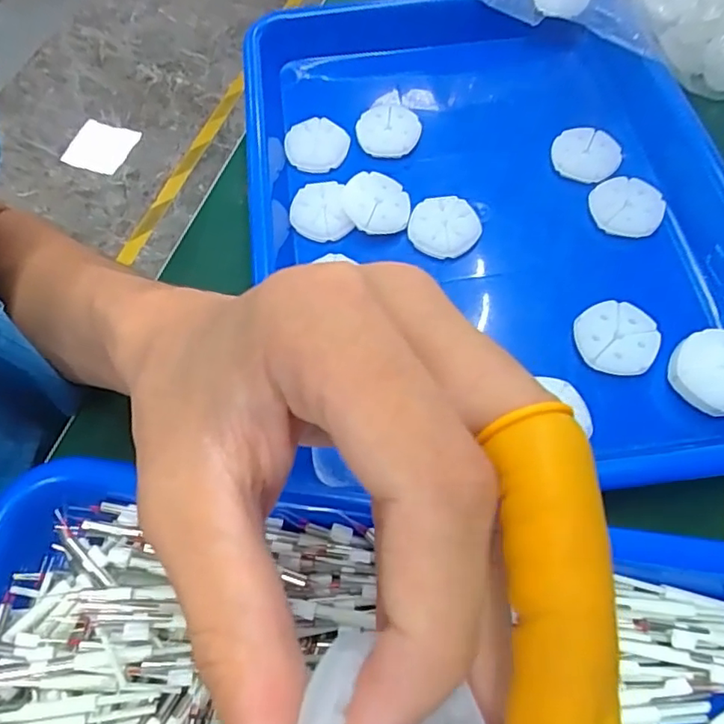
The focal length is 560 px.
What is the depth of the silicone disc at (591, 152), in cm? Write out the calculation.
Edges: (550, 155), (623, 156)
Real size ≈ 4.1 cm
Apparent size = √((623 − 550)² + (156 − 155)²) = 73 px
Distance = focal length × real size ÷ apparent size = 560 × 4.1 ÷ 73 = 31.5 cm
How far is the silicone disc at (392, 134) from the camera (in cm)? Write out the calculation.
Edges: (355, 131), (422, 131)
Real size ≈ 4.1 cm
Apparent size = 422 − 355 = 67 px
Distance = focal length × real size ÷ apparent size = 560 × 4.1 ÷ 67 = 34.3 cm
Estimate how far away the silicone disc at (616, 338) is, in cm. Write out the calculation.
Edges: (572, 337), (661, 337)
Real size ≈ 4.2 cm
Apparent size = 661 − 572 = 89 px
Distance = focal length × real size ÷ apparent size = 560 × 4.2 ÷ 89 = 26.4 cm
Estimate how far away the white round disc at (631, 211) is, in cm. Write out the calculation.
Edges: (587, 205), (666, 205)
Real size ≈ 4.2 cm
Apparent size = 666 − 587 = 79 px
Distance = focal length × real size ÷ apparent size = 560 × 4.2 ÷ 79 = 29.8 cm
